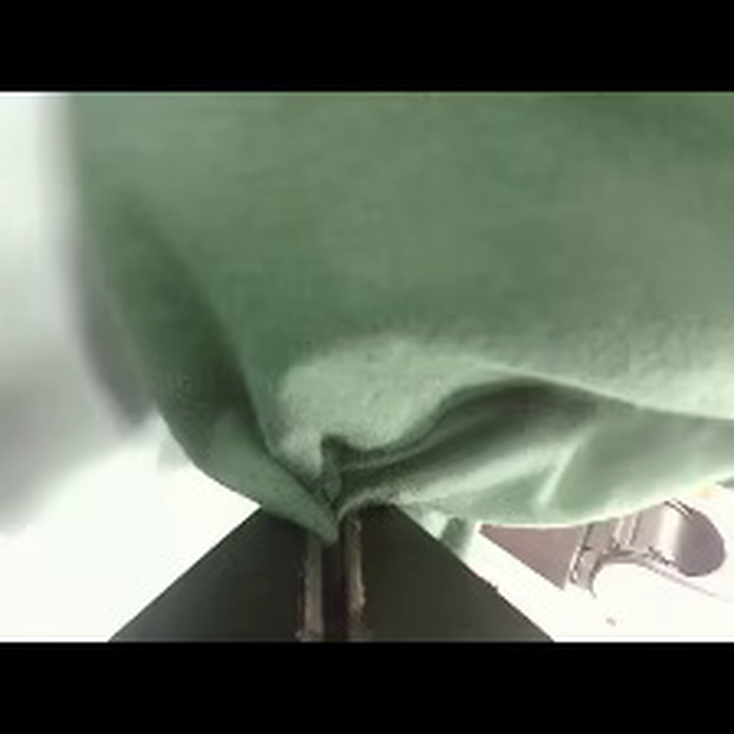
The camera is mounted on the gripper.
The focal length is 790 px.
Quick one: depth of point x=54, y=352? Report lengths in m.
Answer: Roughly 0.129 m.
Estimate the extra distance from the camera to point x=34, y=588 compared with point x=50, y=299. Report lengths in m.
Answer: Roughly 0.023 m.
Estimate the extra distance from the camera to point x=24, y=532 compared with point x=44, y=165. Report lengths in m.
Answer: Roughly 0.025 m.
distance camera point x=60, y=306
Report lengths in m.
Answer: Roughly 0.127 m.
